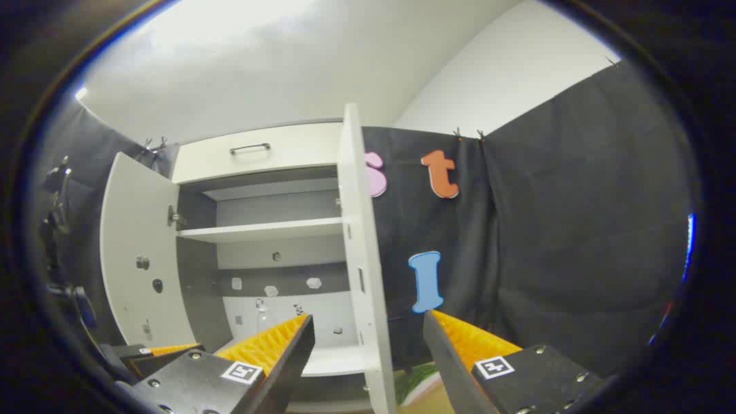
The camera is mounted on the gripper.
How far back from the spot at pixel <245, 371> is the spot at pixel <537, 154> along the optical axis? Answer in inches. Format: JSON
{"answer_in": 27.7}
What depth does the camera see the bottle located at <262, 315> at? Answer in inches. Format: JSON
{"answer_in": 23.7}
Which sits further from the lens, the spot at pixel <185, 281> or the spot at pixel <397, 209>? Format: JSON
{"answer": "spot at pixel <397, 209>"}
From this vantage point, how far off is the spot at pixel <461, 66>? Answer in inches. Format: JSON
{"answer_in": 54.7}
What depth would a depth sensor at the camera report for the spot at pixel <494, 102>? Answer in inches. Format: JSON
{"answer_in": 44.2}
